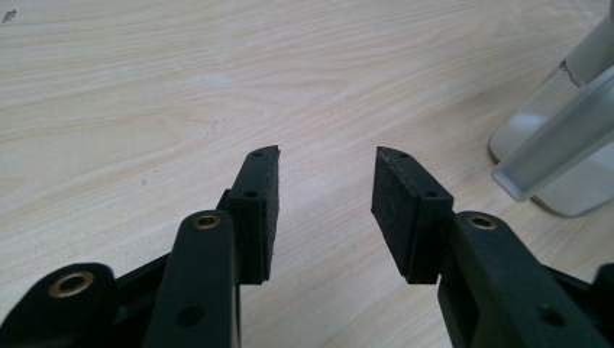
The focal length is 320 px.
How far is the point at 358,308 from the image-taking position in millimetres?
141

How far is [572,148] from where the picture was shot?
13.9cm

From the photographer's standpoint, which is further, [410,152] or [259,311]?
[410,152]

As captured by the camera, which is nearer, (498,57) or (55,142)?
(55,142)

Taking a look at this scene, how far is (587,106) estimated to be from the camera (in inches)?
5.17

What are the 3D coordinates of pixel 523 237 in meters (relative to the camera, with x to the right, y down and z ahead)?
(0.124, 0.036, 0.179)

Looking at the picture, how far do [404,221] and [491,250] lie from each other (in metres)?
0.024

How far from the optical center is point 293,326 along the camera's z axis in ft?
0.433

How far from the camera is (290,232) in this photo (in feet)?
0.513

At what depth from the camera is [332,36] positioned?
0.264 meters

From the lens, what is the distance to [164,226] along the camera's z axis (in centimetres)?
14.7

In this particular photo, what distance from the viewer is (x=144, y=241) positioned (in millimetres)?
141

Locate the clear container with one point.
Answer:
[565, 145]

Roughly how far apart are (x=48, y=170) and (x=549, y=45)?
17.39 inches

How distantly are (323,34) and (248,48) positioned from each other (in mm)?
69

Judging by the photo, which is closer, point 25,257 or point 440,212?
point 440,212

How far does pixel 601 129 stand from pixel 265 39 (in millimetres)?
213

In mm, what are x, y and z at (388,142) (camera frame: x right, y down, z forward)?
(53, -20, 204)
